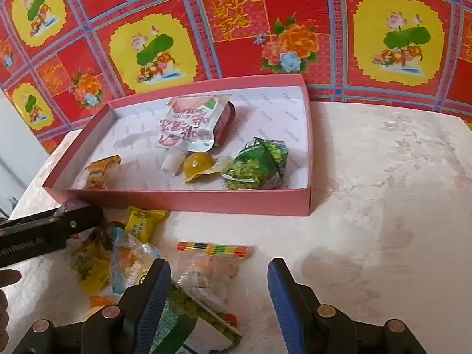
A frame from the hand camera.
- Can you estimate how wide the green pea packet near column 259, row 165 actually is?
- 1.5 in
